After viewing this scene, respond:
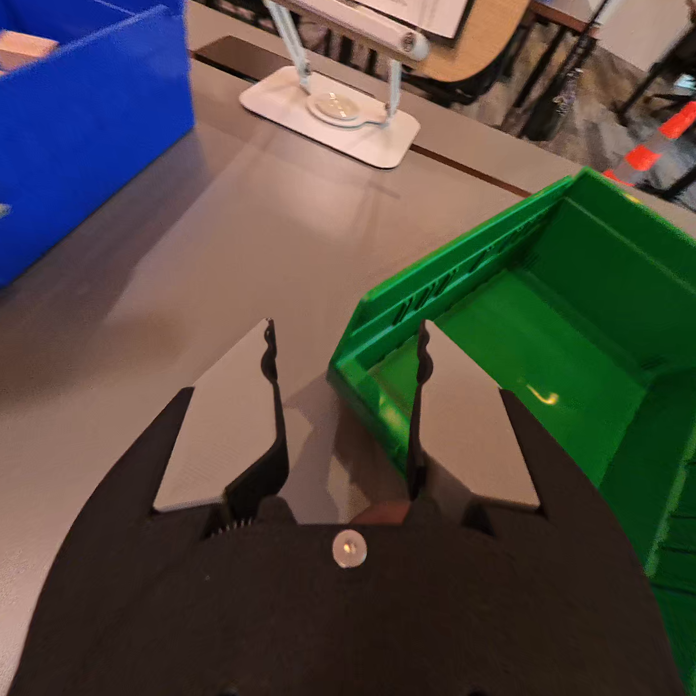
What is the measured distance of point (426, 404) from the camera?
0.277 feet

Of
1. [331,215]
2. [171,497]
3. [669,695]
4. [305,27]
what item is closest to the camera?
[669,695]

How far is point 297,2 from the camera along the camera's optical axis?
26.2cm

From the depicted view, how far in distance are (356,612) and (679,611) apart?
0.206 m

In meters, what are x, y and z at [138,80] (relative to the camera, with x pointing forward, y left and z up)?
(0.243, 0.174, 0.222)

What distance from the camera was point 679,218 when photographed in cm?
48.5

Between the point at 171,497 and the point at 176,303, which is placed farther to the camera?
the point at 176,303

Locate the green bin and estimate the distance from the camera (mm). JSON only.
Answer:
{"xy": [564, 339], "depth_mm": 298}

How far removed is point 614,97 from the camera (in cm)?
337.1

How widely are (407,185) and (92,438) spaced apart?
0.402 m

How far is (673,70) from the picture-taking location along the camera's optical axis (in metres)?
3.640

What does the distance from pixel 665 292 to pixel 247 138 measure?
1.505 ft

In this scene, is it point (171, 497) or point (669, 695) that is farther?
point (171, 497)

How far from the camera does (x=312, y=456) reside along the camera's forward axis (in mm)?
199

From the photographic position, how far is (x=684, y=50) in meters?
3.028

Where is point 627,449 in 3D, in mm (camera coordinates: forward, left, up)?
(240, -229, -83)

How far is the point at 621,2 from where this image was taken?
397.7 centimetres

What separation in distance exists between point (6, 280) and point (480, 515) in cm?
31.7
